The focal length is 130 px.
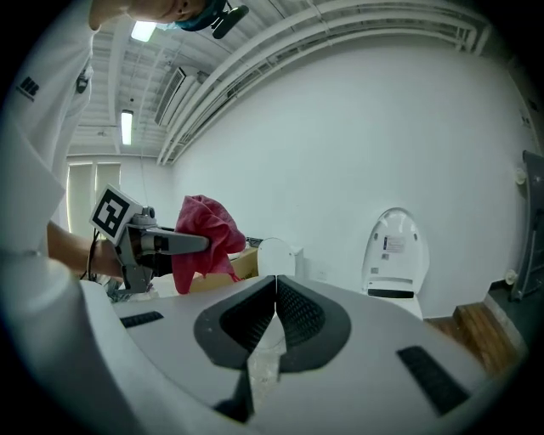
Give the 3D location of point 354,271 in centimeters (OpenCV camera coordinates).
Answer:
(61.2, 43.4, 82.6)

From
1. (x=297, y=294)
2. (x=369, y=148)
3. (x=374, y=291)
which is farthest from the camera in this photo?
(x=369, y=148)

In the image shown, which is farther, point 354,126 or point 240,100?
point 240,100

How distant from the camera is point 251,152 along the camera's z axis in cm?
130.7

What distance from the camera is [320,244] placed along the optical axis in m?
0.98

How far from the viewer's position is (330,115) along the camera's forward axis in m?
0.81

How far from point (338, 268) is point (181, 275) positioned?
1.04 metres

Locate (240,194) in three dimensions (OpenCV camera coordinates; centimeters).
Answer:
(-37.9, -22.1, 145.2)

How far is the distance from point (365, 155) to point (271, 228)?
0.99 metres

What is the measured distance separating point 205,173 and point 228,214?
6.967 ft

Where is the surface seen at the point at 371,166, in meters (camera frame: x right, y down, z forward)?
(0.659, -0.316, 0.710)

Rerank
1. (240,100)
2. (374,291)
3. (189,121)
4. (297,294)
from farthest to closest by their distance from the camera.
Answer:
(189,121), (240,100), (374,291), (297,294)

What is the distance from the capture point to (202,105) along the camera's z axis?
1319 mm

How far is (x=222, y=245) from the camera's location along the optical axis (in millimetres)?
202

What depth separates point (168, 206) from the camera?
3.10 meters

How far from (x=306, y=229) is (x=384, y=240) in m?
0.57

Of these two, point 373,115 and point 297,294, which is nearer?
point 297,294

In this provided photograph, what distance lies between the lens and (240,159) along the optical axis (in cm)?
141.4

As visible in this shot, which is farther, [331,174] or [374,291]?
[331,174]

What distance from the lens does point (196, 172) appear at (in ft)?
7.01

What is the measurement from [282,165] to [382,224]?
0.90m

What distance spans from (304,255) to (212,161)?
1837 millimetres

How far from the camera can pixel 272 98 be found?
107.9 centimetres
